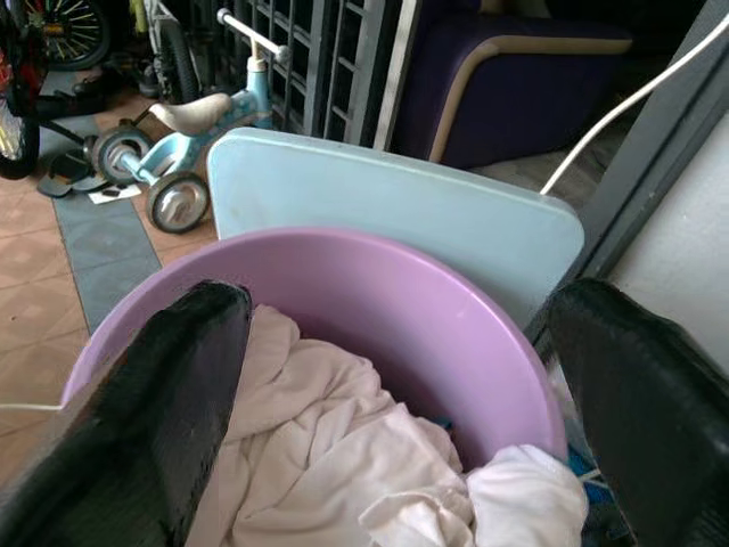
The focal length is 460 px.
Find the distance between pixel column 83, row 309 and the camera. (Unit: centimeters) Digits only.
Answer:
101.4
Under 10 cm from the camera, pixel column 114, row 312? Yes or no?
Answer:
no
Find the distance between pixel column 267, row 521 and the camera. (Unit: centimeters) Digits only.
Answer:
30.2
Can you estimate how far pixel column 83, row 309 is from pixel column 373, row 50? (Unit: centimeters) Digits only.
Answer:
89.7
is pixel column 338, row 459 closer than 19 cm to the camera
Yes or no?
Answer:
no
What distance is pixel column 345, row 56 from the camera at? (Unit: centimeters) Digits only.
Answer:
122.7
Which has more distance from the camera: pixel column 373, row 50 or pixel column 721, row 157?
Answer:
pixel column 373, row 50
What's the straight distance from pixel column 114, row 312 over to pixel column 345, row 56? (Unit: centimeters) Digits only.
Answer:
110.1
